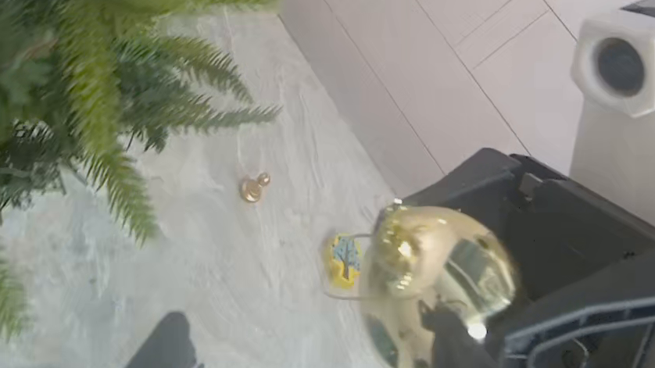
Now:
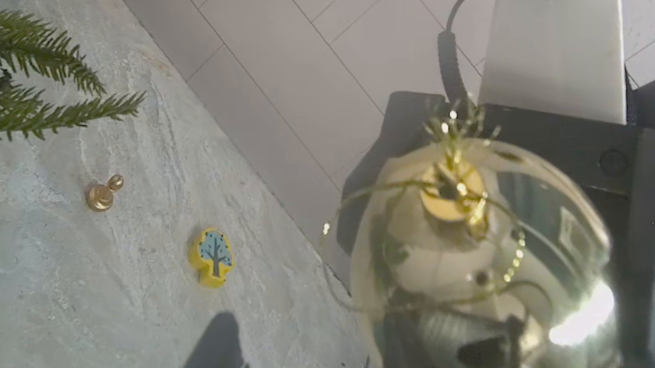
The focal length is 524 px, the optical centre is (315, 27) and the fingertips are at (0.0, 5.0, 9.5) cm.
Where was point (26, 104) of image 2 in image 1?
[199, 107]
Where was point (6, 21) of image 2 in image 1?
[188, 43]
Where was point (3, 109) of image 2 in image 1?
[183, 110]
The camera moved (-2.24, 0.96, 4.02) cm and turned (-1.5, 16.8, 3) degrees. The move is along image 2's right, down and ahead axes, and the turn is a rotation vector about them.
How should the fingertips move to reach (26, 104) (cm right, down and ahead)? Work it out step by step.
In image 1: (199, 107)
Lens distortion: small, but non-square pixels can throw off triangulation
Depth ≈ 20.0 cm
Right of the camera ≈ -11.0 cm
Down from the camera ≈ 2.7 cm
From the fingertips = (right, down, depth) - fingertips = (-11.0, 2.7, 20.0) - (0.0, 5.0, 9.5) = (-11.0, -2.3, 10.5) cm
Is that point where the fingertips would close? no
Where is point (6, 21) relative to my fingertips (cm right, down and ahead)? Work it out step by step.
In image 1: (188, 43)
Lens distortion: small
Corrected for the turn = (188, 43) rotated by (1.5, -16.8, -3) degrees = (8, 42)
Shift in y = 42 - 21 = 21 px
Pixels from centre = 42 - 27 = 15 px
Depth = (focal length × move down - pixels from centre × move ahead) / shift = (524 × 0.96 - 15 × 4.02) / 21 = (503.04 - 60.3) / 21 = 442.74 / 21 = 21.1 cm
Right of the camera = (x - centre x) × depth / focal length = (6 - 315) × 21.1 / 524 = -12.4 cm
Down from the camera = (y - centre y) × depth / focal length = (21 - 27) × 21.1 / 524 = -0.2 cm
From the fingertips = (right, down, depth) - fingertips = (-12.4, -0.2, 21.1) - (0.0, 5.0, 9.5) = (-12.4, -5.2, 11.6) cm
Is that point where the fingertips would close? no
